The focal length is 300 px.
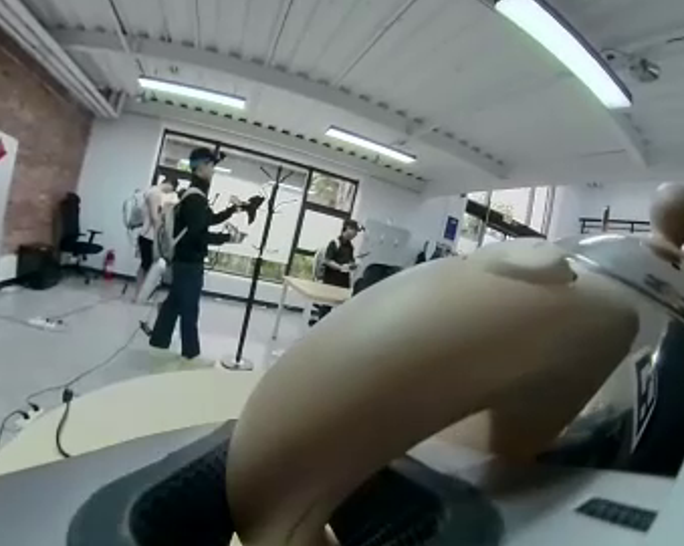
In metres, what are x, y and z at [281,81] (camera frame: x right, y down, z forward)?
(-0.572, -2.040, 2.870)

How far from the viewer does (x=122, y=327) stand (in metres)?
2.42

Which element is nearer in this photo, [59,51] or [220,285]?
[59,51]

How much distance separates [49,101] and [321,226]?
14.909ft

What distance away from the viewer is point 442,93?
2.83 m

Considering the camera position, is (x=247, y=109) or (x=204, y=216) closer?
(x=204, y=216)

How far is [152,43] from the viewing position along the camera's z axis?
2266 millimetres

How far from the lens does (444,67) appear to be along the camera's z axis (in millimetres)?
2394

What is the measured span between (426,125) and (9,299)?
5054 millimetres

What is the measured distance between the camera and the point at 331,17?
1990 mm

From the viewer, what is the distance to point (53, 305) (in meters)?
2.25

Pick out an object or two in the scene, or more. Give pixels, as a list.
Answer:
- tan handle [440, 361]

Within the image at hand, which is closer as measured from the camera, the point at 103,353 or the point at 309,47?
the point at 103,353

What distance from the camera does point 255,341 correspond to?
3.29 meters

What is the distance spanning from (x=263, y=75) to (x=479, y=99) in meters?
2.19

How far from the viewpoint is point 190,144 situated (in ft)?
14.17

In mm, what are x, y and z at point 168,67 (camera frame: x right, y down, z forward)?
(-1969, -2519, 2850)

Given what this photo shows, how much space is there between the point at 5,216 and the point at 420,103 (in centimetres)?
468.4
